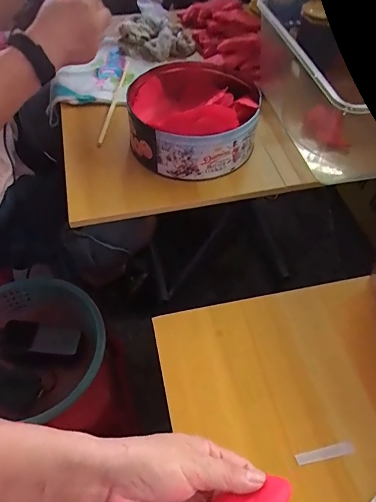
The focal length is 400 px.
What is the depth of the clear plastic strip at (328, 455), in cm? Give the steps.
Edge pixels: (295, 461), (354, 446)
True size: about 5.9 cm
Size in pixels = sqrt((354 - 295)^2 + (461 - 446)^2) = 61 px
Distance = focal length * true size / size in pixels = 400 * 5.9 / 61 = 38.7 cm
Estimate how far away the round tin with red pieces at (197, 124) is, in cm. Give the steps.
Edge pixels: (128, 120), (258, 120)
True size: about 19.2 cm
Size in pixels = 258 - 128 = 130 px
Distance = focal length * true size / size in pixels = 400 * 19.2 / 130 = 59.1 cm
